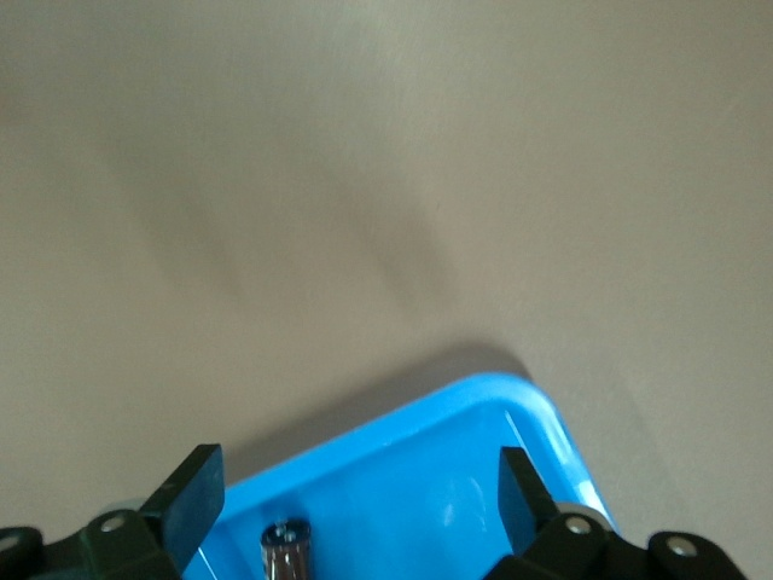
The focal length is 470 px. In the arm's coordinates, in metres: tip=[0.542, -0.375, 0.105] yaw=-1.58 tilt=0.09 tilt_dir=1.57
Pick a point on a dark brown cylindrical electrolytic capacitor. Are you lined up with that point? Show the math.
Dark brown cylindrical electrolytic capacitor: pixel (285, 540)
Where the gripper would land: (390, 383)
Gap right in the image: about -0.060 m
Gap up in the image: about -0.086 m
Image right, in the arm's axes = (cos(yaw), sin(yaw)) = (cos(-1.58), sin(-1.58)) = (-0.009, -1.000)
Image up, in the arm's axes = (-sin(yaw), cos(yaw)) = (1.000, -0.009)
Move = gap right * image right + gap up * image up = -0.060 * (-0.009, -1.000) + (-0.086) * (1.000, -0.009) = (-0.085, 0.061) m
New position = tip + move = (0.542, -0.375) + (-0.085, 0.061) = (0.457, -0.314) m
Distance to move = sqrt((-0.085)^2 + 0.061^2) = 0.105 m
Lined up (within 0.02 m)? 0.105 >= 0.02, so no
